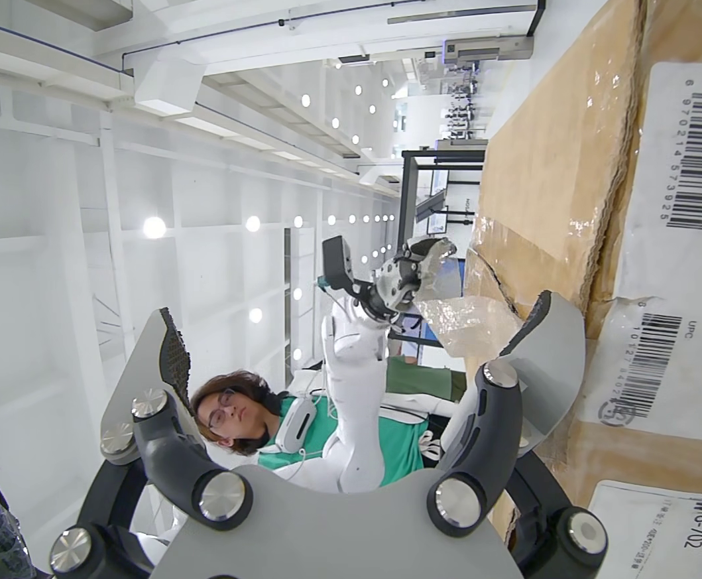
Less than 10 m from the camera: is that where the spot at pixel <333, 215> is? Answer yes or no. Answer: Yes.
Which is more close to camera, the spot at pixel <570, 384> or the spot at pixel <24, 6>? Use a full sentence. Answer: Between the spot at pixel <570, 384> and the spot at pixel <24, 6>, the one closer to the camera is the spot at pixel <570, 384>.
distance the spot at pixel <101, 303> and the spot at pixel <43, 24>
Measure in m. Use a full sentence. Answer: The straight-line distance between the spot at pixel <101, 303> and the spot at pixel <43, 24> is 2.70 m.
Compute the depth of the spot at pixel <284, 125> in camera coordinates. Measure in m. Use a full sentence. Answer: The spot at pixel <284, 125> sits 4.98 m from the camera.
Who's closer to the camera, the spot at pixel <354, 228> or the spot at pixel <43, 24>? Use a full sentence. Answer: Of the spot at pixel <43, 24> and the spot at pixel <354, 228>, the one nearer the lens is the spot at pixel <43, 24>.
How far is the spot at pixel <101, 303> from where the picture was taken? Measure in m. Use a full sentence. Answer: Along the camera's viewing axis, the spot at pixel <101, 303> is 3.23 m out.
Distance from the spot at pixel <284, 125> to the spot at pixel <570, 384>? Measure in m. Use a full sentence. Answer: The estimated distance from the spot at pixel <284, 125> to the spot at pixel <570, 384> is 5.67 m.
